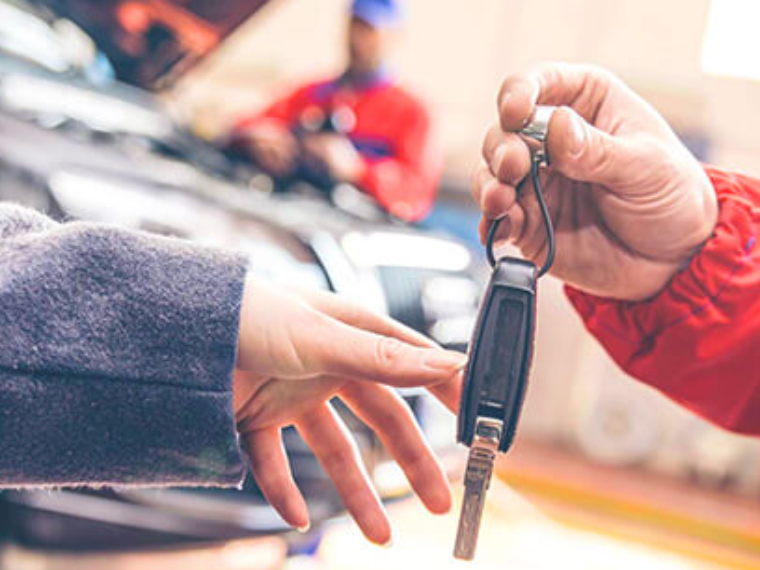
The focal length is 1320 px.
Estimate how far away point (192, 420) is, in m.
0.526
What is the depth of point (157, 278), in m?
0.523
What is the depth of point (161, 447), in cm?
53.5
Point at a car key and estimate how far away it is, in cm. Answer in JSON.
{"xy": [498, 356], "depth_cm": 51.9}
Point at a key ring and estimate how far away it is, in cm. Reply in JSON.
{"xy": [535, 185], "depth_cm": 56.1}
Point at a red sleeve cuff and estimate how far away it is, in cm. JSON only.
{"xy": [684, 284], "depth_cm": 66.5}
